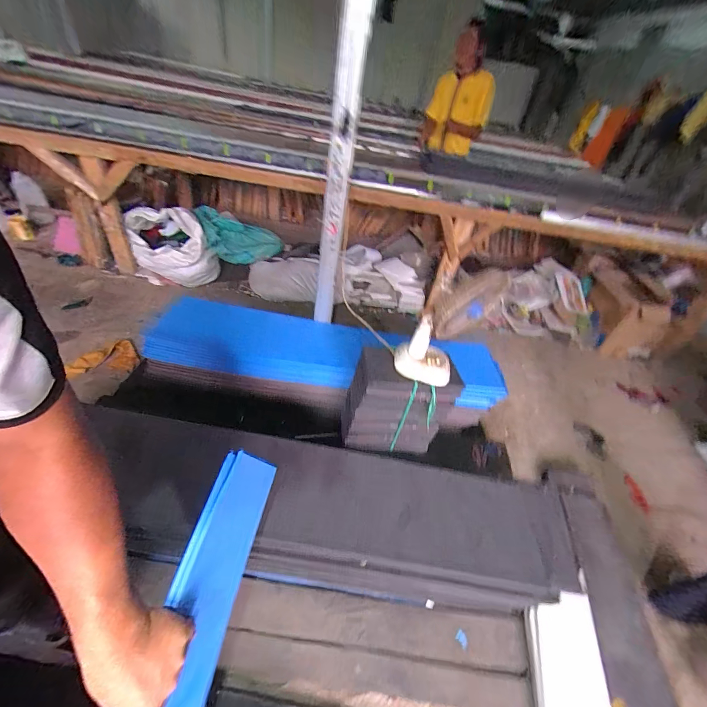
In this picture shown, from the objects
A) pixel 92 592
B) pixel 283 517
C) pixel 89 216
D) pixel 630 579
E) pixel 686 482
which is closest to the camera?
pixel 92 592

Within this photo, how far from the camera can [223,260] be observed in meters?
1.97

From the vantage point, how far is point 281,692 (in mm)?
843

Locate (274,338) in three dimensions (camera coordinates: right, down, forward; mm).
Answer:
(-313, -61, 1290)

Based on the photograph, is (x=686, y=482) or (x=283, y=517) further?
(x=686, y=482)

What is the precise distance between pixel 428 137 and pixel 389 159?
38.3 centimetres

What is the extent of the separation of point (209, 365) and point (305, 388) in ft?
1.23

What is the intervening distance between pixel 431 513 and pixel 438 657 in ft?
1.29

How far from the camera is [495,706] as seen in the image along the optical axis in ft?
2.77

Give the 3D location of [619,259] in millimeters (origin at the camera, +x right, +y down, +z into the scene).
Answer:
(1551, -547, 1911)

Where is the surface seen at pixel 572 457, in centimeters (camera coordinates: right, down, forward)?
(97.3, 46.3, 145.6)

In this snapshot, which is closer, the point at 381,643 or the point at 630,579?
the point at 381,643

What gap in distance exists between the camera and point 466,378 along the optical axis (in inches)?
49.45

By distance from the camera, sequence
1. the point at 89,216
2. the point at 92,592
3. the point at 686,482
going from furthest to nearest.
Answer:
the point at 89,216
the point at 686,482
the point at 92,592

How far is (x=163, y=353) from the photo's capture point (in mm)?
1212

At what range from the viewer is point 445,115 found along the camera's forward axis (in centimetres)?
186.4

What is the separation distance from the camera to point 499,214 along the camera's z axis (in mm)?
1569

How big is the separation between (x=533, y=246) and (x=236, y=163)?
216.4 cm

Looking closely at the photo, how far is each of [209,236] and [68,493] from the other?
1805 mm

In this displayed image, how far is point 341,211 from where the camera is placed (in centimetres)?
108.6

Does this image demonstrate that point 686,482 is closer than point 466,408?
No

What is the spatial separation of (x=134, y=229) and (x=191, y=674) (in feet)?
6.53

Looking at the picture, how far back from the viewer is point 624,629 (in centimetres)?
99.8
